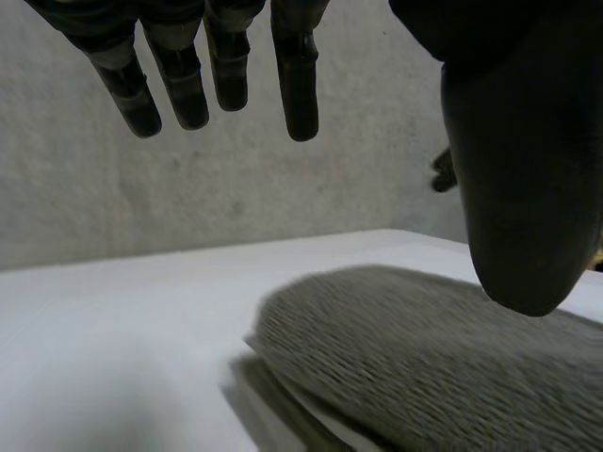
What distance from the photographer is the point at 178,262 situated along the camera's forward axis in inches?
23.10

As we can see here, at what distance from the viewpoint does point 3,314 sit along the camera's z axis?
15.33 inches

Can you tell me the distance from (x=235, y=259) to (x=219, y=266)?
0.049m

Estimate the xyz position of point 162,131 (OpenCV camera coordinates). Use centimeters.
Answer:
(-22.6, -15.8, 59.6)

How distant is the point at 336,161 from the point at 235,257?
0.336 m

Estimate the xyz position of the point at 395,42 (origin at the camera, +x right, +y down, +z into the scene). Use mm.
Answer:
(218, -438, 863)

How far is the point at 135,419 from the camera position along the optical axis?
0.765 feet

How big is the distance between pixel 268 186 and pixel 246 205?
0.061 metres

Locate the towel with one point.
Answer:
(425, 367)

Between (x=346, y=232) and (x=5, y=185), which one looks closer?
(x=5, y=185)

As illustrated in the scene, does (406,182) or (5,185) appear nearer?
(5,185)

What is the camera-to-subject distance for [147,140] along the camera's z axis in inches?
23.05

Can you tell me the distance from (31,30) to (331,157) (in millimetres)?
542

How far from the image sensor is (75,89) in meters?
0.518

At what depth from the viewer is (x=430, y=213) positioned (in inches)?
41.56

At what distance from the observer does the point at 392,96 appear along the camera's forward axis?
2.912 feet

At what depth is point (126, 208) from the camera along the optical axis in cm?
58.3

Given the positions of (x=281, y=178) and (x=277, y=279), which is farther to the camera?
(x=281, y=178)
